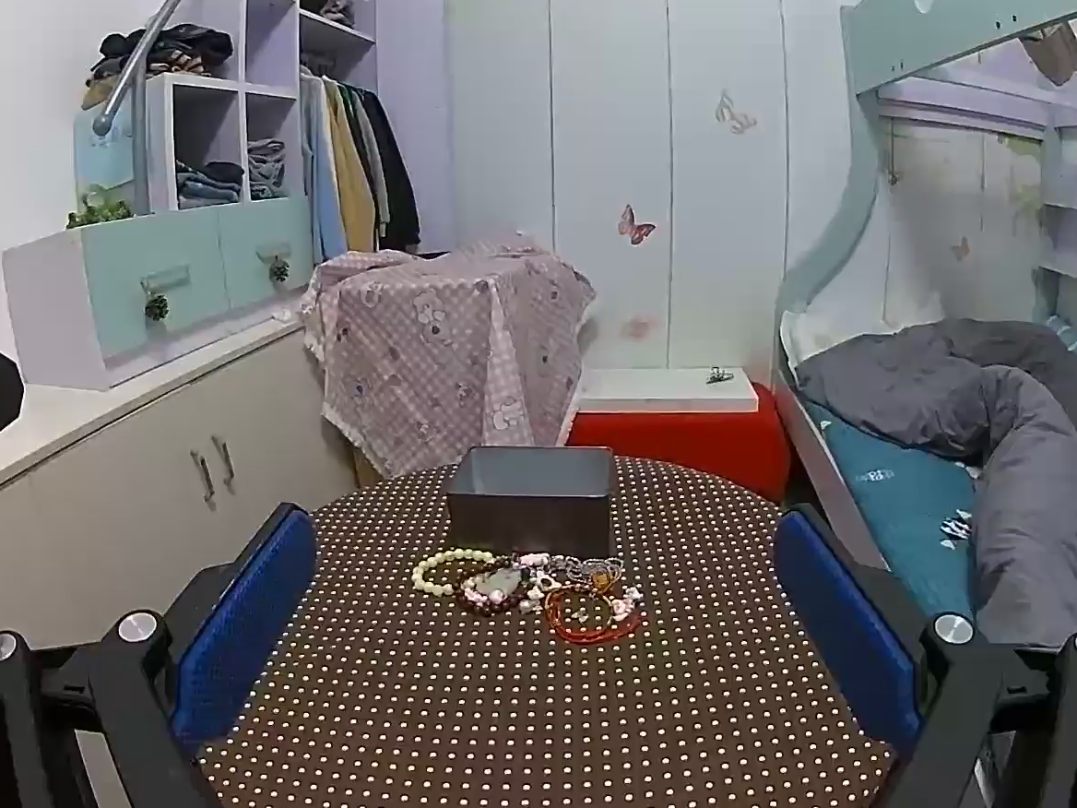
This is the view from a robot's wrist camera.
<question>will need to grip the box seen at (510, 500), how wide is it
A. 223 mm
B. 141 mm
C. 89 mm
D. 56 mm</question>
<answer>B</answer>
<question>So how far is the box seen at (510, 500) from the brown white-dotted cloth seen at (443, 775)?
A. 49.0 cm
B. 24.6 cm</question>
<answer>B</answer>
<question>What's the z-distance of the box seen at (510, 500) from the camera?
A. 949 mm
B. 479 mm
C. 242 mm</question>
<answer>B</answer>
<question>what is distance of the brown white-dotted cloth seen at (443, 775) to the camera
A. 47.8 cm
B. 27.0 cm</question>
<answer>B</answer>
